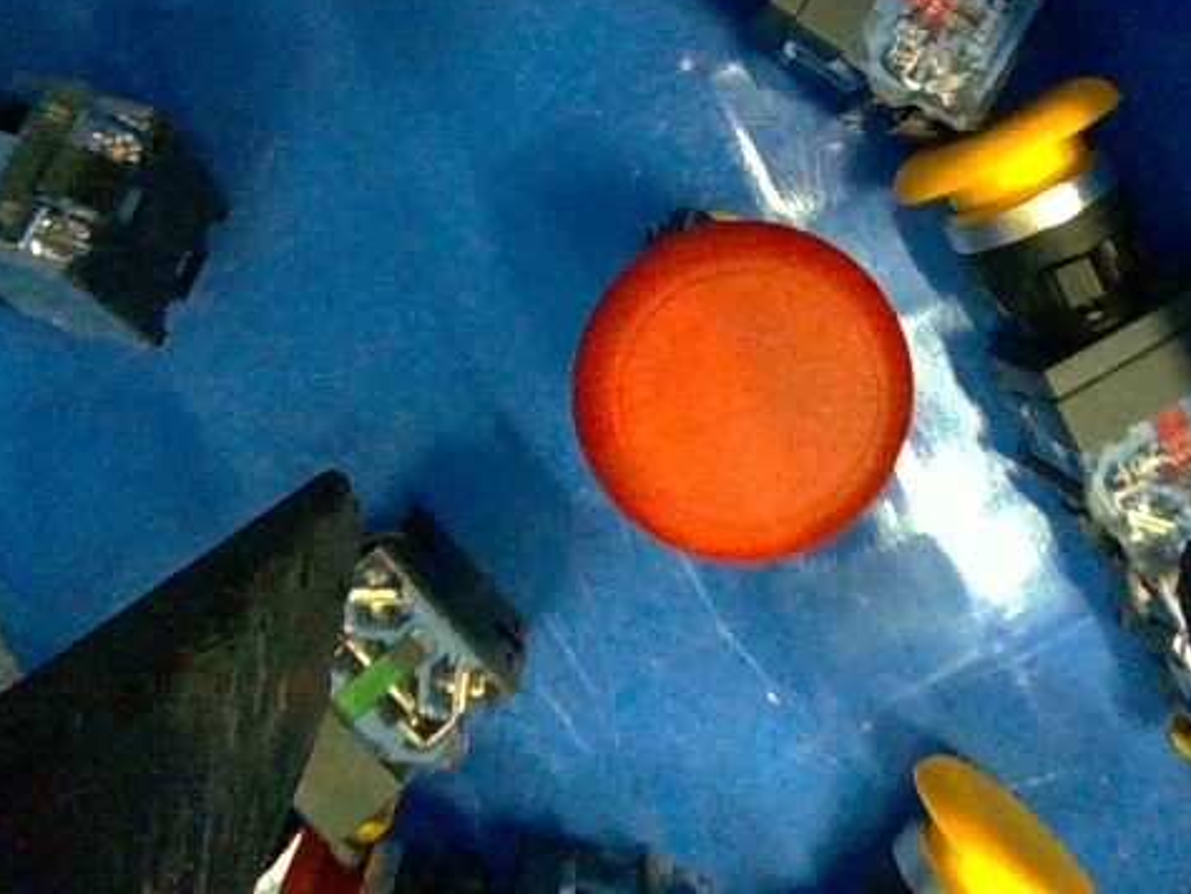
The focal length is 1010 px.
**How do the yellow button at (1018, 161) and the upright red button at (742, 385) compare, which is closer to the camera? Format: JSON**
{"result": "upright red button"}

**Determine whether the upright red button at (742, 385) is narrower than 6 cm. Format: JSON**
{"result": true}

